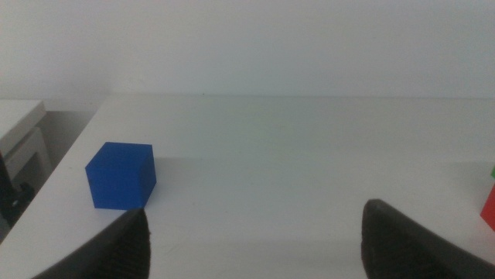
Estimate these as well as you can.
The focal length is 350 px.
1. How far is the blue cube displaced sideways from the gripper fingers? In centimeters, please. A rough figure will do.
13 centimeters to the left
2. Along the line the hand is pointing, how far ahead of the fingertips does the blue cube lie? In centimeters, please. A rough figure will do.
About 21 centimeters
